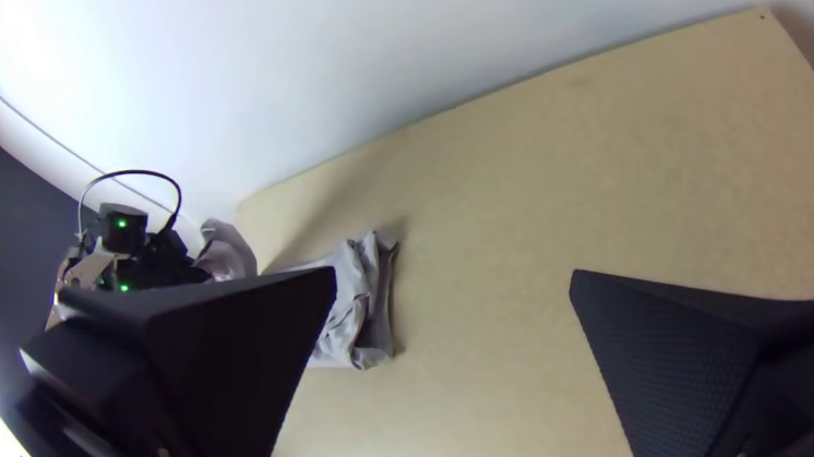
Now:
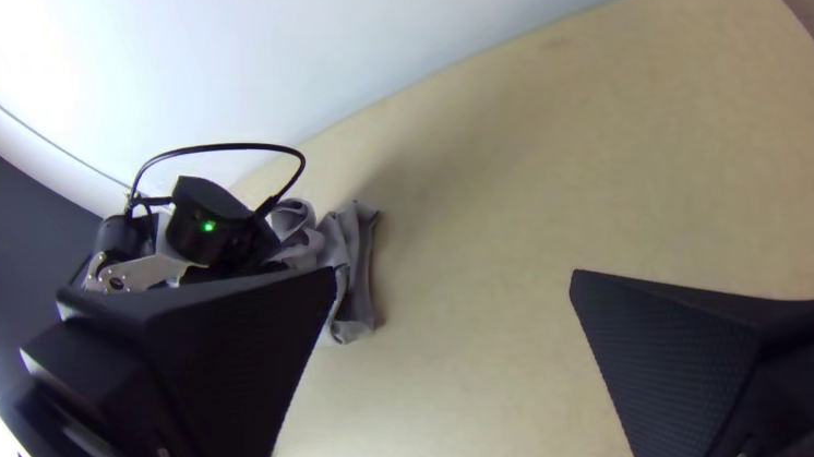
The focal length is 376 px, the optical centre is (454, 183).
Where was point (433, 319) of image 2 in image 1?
[451, 348]
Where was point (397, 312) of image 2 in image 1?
[416, 340]
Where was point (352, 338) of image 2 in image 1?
[372, 365]
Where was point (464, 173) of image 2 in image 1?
[483, 210]
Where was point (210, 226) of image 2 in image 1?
moved
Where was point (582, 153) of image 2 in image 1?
[598, 197]
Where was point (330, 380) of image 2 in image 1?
[346, 400]
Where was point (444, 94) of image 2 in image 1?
[464, 127]
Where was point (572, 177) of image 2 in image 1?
[588, 220]
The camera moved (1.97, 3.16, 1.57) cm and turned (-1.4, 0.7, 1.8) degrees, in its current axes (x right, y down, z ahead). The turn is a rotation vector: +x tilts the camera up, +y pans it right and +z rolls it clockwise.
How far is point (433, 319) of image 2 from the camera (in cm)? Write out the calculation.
Same point in image 1: (451, 348)
Lens distortion: too large to triangulate
Depth by eye ~ 38.5 cm
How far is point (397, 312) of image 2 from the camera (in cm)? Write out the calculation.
Same point in image 1: (416, 340)
Lens distortion: too large to triangulate
Depth by eye ~ 41.5 cm
